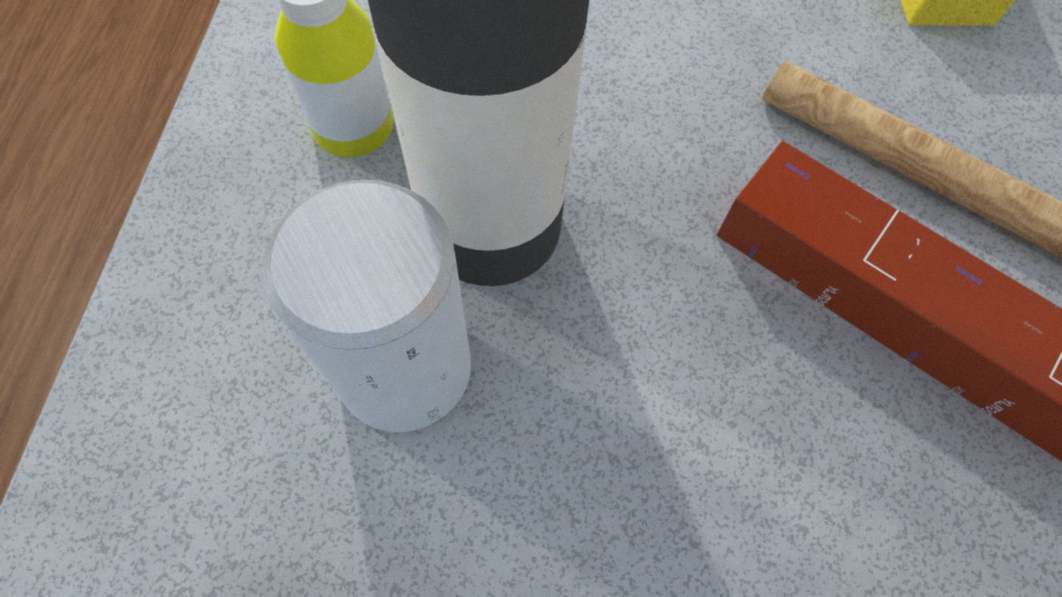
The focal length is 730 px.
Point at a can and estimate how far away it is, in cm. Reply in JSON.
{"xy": [373, 301], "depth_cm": 24.2}
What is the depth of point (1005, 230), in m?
0.402
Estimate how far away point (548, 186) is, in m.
0.314
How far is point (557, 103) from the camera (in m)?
0.266
